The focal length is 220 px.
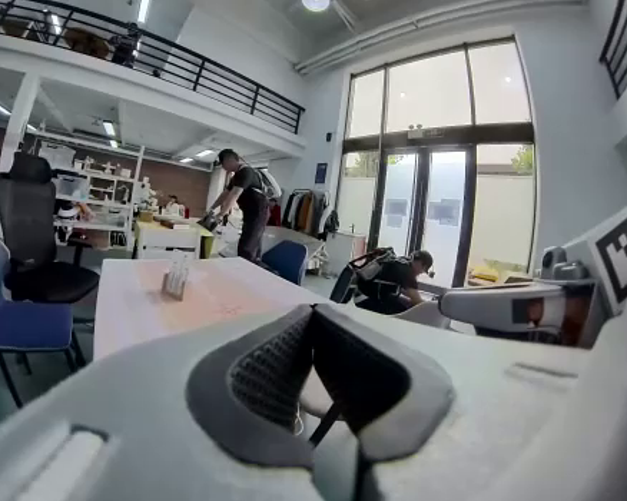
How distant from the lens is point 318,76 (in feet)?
14.007

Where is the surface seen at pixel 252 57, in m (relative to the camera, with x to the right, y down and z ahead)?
(-1.385, -4.156, 3.473)

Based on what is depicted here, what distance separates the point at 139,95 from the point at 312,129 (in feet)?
11.601

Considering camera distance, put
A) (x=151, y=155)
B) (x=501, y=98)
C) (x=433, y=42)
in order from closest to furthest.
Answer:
(x=501, y=98) → (x=433, y=42) → (x=151, y=155)

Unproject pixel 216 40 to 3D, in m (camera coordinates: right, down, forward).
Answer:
(-2.036, -4.141, 2.874)

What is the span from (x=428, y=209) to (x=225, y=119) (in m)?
3.963

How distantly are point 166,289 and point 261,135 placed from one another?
13.723 ft

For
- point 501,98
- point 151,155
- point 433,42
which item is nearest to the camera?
point 501,98

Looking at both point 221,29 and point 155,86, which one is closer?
point 155,86

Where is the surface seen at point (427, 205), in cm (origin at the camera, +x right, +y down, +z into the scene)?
(189.3, -68.9, 329.4)

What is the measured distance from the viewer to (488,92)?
2.309 m

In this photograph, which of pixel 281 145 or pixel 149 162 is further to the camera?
pixel 149 162

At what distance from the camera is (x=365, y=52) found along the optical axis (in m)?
3.344

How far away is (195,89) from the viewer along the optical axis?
286.7cm

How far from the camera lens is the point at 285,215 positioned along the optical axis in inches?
173.46

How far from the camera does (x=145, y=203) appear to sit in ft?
6.030

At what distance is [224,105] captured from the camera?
3137mm

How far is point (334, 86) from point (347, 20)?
1.484m

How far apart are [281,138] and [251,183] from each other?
265.4 cm

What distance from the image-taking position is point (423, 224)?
3343 millimetres

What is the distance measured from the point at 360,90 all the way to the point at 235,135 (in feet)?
9.685

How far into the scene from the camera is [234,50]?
3.168 metres

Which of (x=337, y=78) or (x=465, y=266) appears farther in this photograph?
(x=337, y=78)
